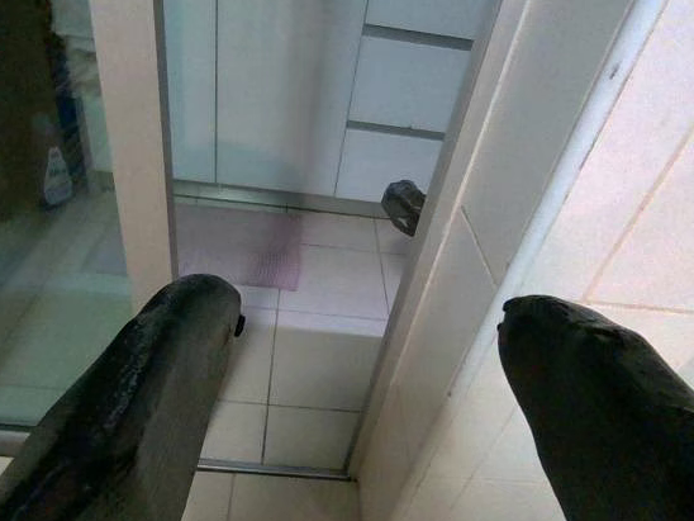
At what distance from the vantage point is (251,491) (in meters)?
0.806

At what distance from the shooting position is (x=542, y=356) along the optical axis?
0.292 feet

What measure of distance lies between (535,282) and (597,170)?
8.6 cm

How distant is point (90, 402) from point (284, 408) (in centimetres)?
87.7

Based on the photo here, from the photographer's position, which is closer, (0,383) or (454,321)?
(454,321)

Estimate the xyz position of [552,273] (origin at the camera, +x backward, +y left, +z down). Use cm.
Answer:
(-34.0, -13.4, 0.8)

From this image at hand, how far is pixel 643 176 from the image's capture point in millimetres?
294

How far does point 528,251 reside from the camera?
0.331 m

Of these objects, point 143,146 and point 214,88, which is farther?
point 214,88

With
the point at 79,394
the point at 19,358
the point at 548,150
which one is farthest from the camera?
the point at 19,358

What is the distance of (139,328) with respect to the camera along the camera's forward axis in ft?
0.238

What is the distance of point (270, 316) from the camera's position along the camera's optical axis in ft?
3.353

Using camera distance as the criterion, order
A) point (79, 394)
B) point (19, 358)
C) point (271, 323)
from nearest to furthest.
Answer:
point (79, 394) → point (19, 358) → point (271, 323)

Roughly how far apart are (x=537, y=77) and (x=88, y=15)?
325mm

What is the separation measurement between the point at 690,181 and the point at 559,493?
0.275 m

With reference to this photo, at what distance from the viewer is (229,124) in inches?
43.44

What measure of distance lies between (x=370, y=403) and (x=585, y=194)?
480 mm

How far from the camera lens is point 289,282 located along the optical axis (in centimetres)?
109.1

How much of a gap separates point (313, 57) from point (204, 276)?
3.210ft

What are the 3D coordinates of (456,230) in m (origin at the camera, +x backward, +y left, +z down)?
(-0.439, -0.092, -0.026)

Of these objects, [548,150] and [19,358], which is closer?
[548,150]

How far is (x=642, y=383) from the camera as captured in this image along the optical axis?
0.069 metres

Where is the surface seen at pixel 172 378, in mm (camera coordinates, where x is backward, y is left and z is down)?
(-68, 24, 16)
